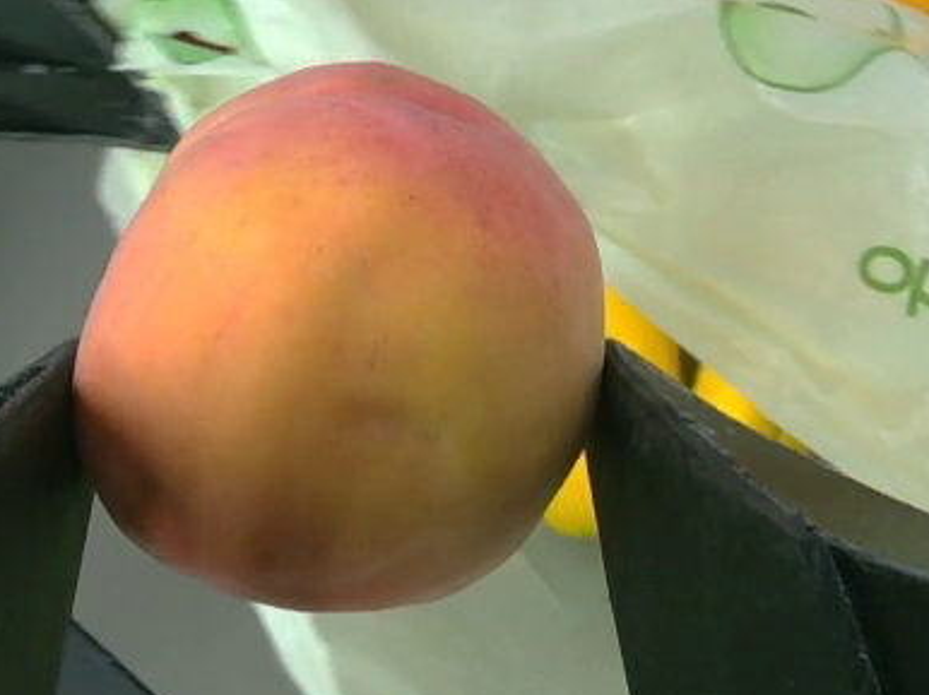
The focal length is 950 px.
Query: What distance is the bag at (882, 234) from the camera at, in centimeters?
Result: Close to 17.7 centimeters.
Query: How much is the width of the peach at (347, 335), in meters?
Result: About 0.066 meters, judging by the image.
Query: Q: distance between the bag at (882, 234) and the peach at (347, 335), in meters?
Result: About 0.122 meters.
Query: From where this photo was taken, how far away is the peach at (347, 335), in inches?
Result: Close to 4.2 inches.
